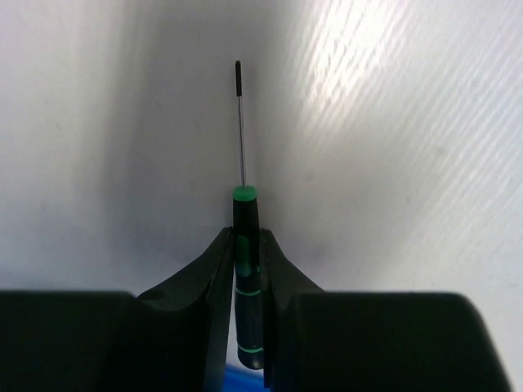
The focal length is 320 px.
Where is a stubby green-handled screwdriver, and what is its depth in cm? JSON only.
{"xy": [248, 301], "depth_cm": 14.4}
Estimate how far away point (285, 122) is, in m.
0.12
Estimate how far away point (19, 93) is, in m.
0.12
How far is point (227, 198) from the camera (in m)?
0.14
